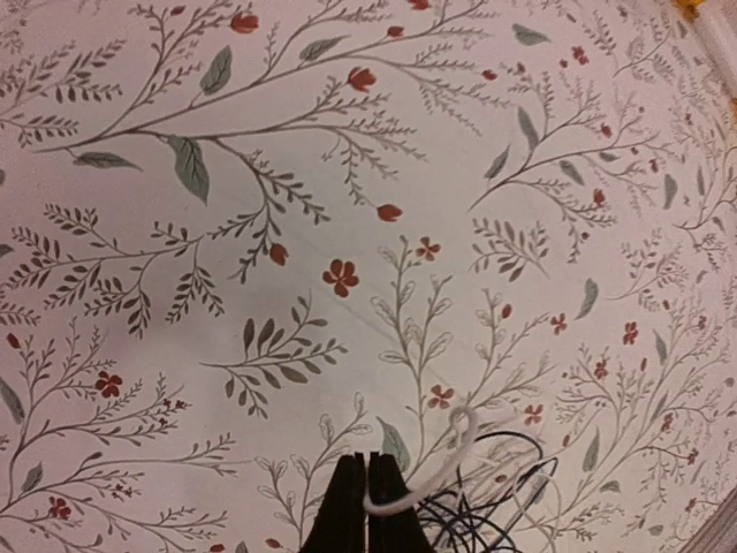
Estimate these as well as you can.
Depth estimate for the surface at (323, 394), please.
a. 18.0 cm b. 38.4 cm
a

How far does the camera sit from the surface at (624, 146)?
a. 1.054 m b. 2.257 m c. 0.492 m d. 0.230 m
d

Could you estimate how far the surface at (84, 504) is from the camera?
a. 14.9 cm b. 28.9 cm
a

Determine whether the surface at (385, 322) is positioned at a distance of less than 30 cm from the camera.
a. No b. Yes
b

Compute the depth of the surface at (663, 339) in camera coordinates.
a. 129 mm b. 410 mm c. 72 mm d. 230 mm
d

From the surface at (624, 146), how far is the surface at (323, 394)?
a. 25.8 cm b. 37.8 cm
a

